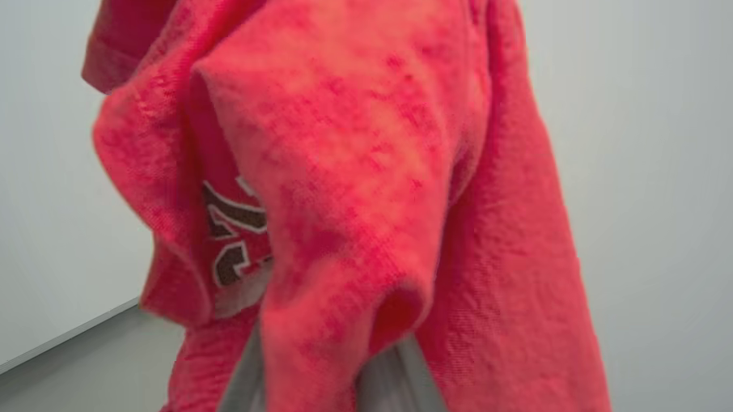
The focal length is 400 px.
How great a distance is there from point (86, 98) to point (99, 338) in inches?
20.44

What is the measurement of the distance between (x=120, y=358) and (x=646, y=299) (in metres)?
0.91

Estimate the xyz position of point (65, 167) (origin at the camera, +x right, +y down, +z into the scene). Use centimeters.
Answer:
(-44.3, -5.9, 53.0)

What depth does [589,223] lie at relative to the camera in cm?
58.5

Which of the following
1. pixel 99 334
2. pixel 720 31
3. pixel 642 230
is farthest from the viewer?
pixel 99 334

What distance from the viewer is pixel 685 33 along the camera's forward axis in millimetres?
491

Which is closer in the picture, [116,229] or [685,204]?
[685,204]

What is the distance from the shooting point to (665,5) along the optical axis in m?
0.49

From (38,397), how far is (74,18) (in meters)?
0.63

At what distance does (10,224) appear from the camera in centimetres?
48.4

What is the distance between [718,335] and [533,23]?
0.48m

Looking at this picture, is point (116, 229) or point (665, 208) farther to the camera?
point (116, 229)

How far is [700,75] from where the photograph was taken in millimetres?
497

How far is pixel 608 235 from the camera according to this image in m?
0.58

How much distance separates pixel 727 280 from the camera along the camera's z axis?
20.99 inches

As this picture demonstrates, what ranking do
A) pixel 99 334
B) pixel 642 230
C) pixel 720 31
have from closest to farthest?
pixel 720 31, pixel 642 230, pixel 99 334

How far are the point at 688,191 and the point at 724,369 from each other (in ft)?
0.83

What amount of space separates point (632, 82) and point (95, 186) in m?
0.78

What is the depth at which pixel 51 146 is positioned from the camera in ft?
1.65

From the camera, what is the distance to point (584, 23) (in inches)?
20.79

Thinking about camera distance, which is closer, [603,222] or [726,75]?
[726,75]

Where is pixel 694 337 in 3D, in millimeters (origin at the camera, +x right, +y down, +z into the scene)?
(444, 179, 561)

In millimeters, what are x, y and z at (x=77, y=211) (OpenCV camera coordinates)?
(-455, 8, 568)
